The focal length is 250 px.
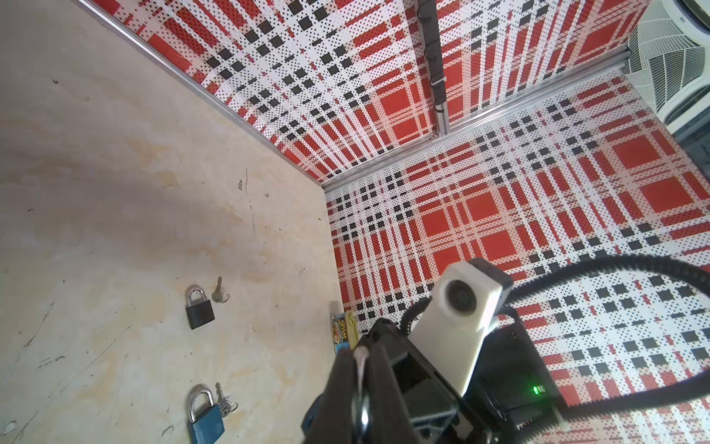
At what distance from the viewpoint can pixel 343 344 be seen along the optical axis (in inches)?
25.01

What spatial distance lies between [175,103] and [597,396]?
3.330ft

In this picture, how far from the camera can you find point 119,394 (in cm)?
25.8

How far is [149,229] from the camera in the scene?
0.332 m

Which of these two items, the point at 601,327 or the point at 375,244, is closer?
the point at 601,327

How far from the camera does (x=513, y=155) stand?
738 mm

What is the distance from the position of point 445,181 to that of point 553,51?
396 millimetres

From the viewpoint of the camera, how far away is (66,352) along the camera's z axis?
0.768 feet

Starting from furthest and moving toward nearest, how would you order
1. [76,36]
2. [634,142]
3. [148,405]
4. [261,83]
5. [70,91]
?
[634,142]
[261,83]
[76,36]
[70,91]
[148,405]

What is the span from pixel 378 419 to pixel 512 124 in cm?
89.5

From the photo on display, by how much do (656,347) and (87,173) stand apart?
102.8 cm

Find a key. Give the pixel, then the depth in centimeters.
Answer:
(219, 294), 39.4 centimeters

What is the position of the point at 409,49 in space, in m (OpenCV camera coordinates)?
(0.109, -0.350, 0.548)

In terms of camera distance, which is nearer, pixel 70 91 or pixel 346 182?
pixel 70 91

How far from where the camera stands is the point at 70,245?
258 mm

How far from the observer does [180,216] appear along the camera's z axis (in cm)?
37.6

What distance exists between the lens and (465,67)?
0.619 metres

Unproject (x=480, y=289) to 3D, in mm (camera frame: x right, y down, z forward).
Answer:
(72, 39, 151)
